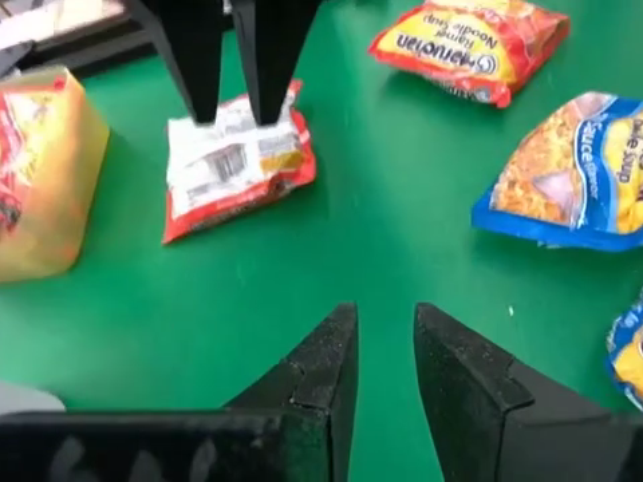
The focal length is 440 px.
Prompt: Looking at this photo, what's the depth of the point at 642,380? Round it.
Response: 8 inches

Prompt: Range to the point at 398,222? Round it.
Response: 13 inches

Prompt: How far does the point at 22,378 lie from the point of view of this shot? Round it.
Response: 13 inches

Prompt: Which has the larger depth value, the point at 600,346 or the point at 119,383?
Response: The point at 119,383

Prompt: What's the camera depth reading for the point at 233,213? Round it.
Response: 14 inches

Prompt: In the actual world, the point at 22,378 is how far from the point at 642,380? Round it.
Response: 16 inches

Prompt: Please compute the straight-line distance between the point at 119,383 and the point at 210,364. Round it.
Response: 3 inches

